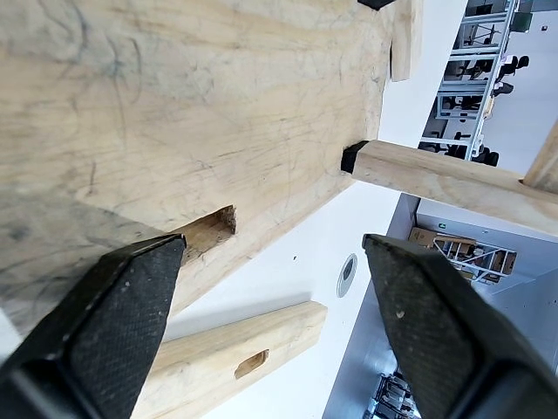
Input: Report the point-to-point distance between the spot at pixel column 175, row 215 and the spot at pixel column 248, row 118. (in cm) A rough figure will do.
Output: 4
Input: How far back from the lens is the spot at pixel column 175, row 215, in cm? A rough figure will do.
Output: 9
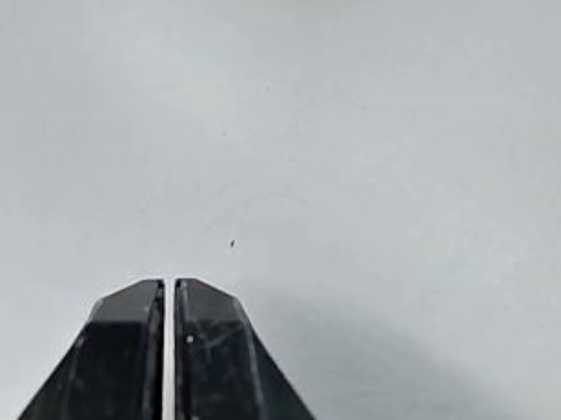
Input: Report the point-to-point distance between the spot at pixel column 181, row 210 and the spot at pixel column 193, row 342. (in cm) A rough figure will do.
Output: 6
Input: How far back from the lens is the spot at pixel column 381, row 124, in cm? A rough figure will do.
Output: 13
